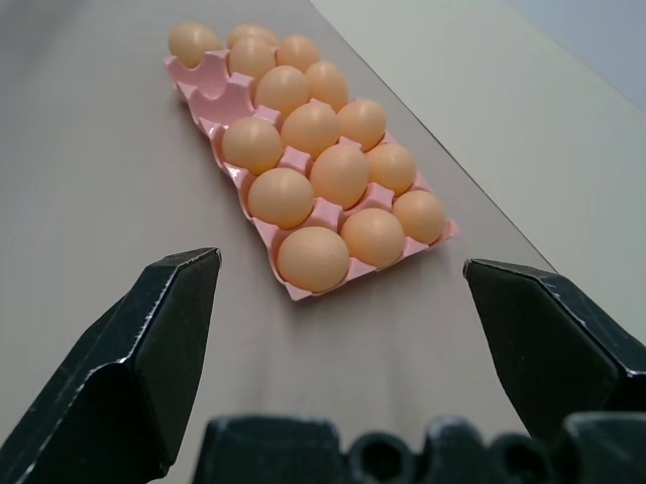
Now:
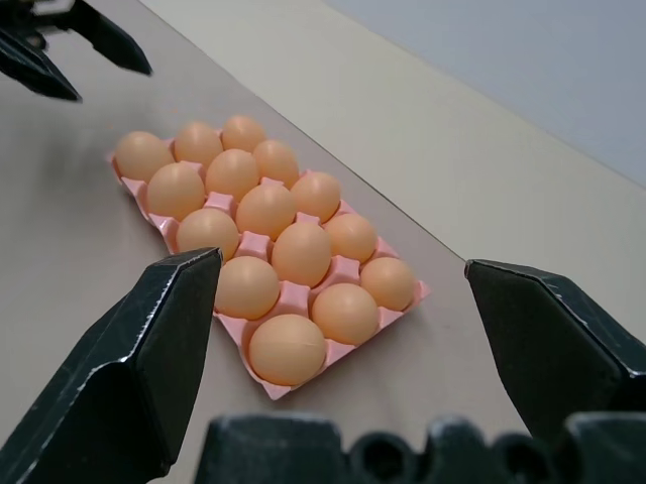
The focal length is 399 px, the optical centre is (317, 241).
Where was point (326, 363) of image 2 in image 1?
[347, 278]
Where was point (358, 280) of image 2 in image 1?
[390, 209]
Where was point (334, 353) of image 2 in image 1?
[356, 270]
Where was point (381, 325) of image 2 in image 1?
[404, 253]
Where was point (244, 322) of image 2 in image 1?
[276, 228]
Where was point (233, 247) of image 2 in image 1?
[276, 159]
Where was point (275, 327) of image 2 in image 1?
[304, 236]
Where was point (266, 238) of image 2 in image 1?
[307, 156]
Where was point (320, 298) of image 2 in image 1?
[351, 219]
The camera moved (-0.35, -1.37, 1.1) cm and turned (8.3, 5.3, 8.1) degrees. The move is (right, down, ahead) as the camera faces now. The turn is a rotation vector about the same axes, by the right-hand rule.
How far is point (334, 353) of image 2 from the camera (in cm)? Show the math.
Match in image 1: (356, 270)
Lens distortion: small
Corrected for the turn = (356, 270) rotated by (-8.3, -5.3, -8.1) degrees = (327, 325)
Disparity in y = 325 - 353 = -28 px
Pixels from centre = 325 - 241 = 84 px
Depth = (focal length * move down - pixels from centre * move ahead) / disparity = (399 * (-1.37) - 84 * 1.1) / (-28) = (-546.63 - 92.4) / (-28) = -639.03 / (-28) = 22.8 cm
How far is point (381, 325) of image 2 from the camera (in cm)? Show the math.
Match in image 1: (404, 253)
Lens distortion: small
Corrected for the turn = (404, 253) rotated by (-8.3, -5.3, -8.1) degrees = (372, 301)
Disparity in y = 301 - 325 = -24 px
Pixels from centre = 301 - 241 = 60 px
Depth = (focal length * move down - pixels from centre * move ahead) / disparity = (399 * (-1.37) - 60 * 1.1) / (-24) = (-546.63 - 66) / (-24) = -612.63 / (-24) = 25.5 cm
